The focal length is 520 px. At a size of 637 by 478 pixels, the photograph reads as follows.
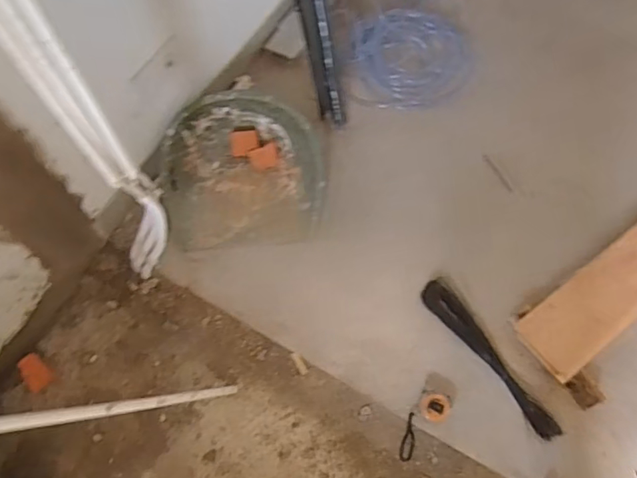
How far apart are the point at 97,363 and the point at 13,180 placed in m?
0.488

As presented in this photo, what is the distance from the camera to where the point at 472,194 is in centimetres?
150.9

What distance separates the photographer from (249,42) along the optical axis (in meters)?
1.663

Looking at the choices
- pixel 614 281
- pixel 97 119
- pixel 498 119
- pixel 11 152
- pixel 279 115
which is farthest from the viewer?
pixel 498 119

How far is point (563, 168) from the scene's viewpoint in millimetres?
1587

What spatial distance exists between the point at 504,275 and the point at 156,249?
94.6 cm

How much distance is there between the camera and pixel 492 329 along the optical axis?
131.6 cm

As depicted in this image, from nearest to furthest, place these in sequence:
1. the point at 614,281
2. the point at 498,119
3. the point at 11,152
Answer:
1. the point at 11,152
2. the point at 614,281
3. the point at 498,119

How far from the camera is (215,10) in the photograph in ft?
4.889

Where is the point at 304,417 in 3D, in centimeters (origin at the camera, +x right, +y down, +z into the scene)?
(-3.4, 43.9, 124.6)

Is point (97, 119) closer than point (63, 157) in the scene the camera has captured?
Yes

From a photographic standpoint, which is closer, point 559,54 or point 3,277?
point 3,277

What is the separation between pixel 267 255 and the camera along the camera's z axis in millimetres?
1451

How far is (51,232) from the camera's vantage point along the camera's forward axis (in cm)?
131.2

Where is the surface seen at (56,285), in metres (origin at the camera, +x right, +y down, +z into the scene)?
(-0.700, 0.128, 1.391)

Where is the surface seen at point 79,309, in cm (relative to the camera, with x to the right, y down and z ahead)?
(-64.0, 19.2, 138.6)

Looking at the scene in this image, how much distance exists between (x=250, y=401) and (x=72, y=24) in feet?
3.090

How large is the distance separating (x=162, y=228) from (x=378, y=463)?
28.84 inches

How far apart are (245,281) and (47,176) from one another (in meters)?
0.537

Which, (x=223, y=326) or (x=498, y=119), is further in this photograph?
(x=498, y=119)

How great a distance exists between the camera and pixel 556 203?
62.08 inches

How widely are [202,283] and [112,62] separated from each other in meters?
0.579

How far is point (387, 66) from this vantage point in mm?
1731
